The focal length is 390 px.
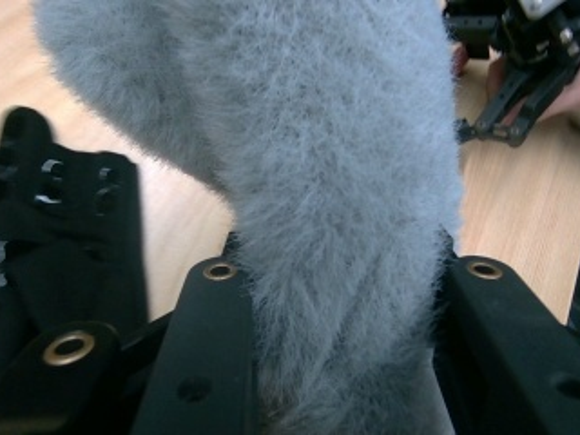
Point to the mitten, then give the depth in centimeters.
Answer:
(318, 136), 7.2 centimeters

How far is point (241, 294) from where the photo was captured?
0.237 ft

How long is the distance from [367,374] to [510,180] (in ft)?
1.01

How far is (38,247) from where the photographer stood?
0.704 feet

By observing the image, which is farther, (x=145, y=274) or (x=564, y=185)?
(x=564, y=185)

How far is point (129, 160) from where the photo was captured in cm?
24.9

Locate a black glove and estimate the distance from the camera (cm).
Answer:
[35, 225], 21.8 cm

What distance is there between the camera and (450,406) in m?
0.07

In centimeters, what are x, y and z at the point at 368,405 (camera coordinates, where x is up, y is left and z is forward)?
(-3.6, -1.5, 7.5)

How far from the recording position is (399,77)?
7.4 cm

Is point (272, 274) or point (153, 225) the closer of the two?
point (272, 274)

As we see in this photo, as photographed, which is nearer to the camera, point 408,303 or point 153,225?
point 408,303

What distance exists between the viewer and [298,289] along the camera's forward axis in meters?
0.07

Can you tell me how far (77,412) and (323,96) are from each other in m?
0.06

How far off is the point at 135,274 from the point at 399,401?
0.610ft

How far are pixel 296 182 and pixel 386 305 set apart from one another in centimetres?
2.9

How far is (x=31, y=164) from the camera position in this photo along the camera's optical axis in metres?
0.23

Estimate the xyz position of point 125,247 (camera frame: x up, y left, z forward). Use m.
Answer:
(-0.017, 0.095, 0.230)

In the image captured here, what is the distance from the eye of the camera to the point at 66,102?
269 mm
